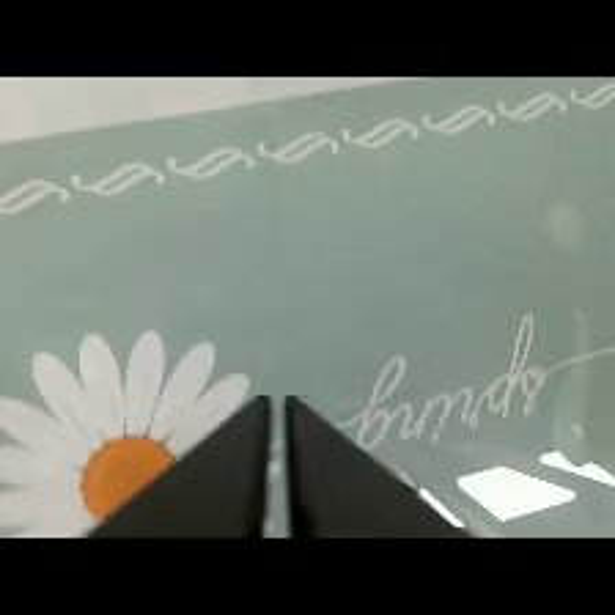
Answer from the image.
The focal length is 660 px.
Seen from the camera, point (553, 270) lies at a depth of 30 centimetres.
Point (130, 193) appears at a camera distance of 25 centimetres.
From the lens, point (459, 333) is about 29 centimetres away.
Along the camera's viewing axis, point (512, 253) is 29 centimetres out.
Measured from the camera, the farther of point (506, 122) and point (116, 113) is point (506, 122).
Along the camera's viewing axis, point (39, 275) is 24 centimetres out.
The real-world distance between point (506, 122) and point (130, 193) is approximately 16 centimetres.
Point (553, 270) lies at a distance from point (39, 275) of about 22 centimetres.
